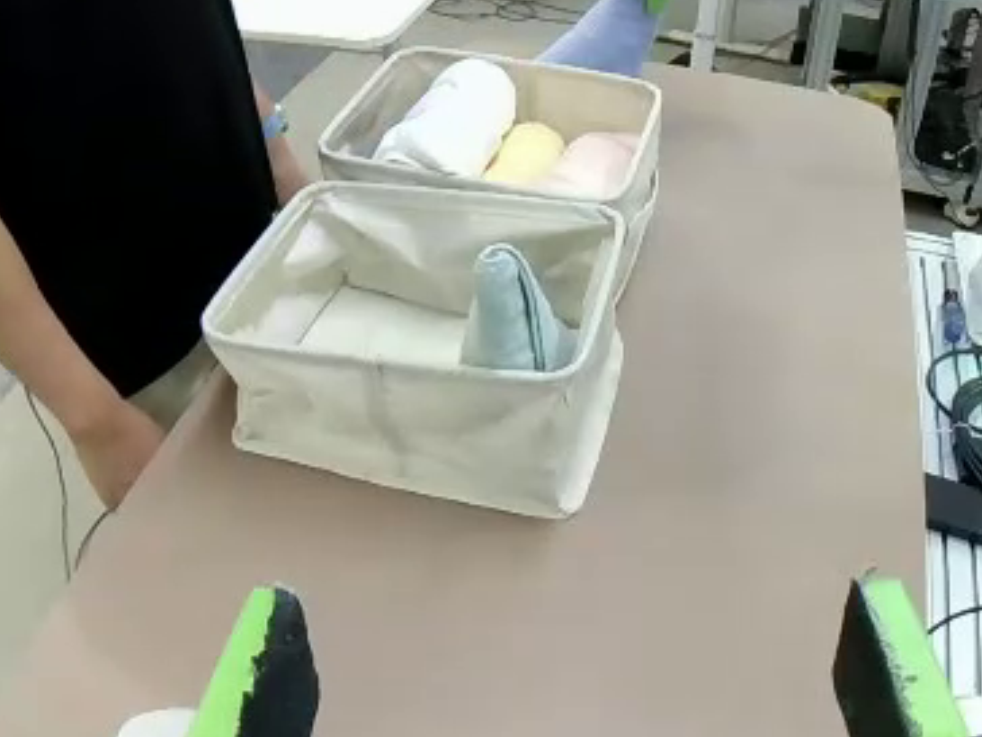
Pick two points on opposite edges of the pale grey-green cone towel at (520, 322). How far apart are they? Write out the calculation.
True size ≈ 7.4 cm
Edges: (518, 368), (525, 257)
Size in pixels = √((525 − 518)² + (368 − 257)²) = 111 px
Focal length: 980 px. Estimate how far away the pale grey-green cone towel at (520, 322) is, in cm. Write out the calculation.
Distance = focal length × true size ÷ size in pixels = 980 × 7.4 ÷ 111 = 65.3 cm
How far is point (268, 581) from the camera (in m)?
0.642
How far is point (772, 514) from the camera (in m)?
0.715
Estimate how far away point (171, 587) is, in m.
0.632
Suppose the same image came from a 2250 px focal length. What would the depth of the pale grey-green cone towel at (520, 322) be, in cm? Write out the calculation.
Distance = focal length × true size ÷ size in pixels = 2250 × 7.4 ÷ 111 = 150.0 cm
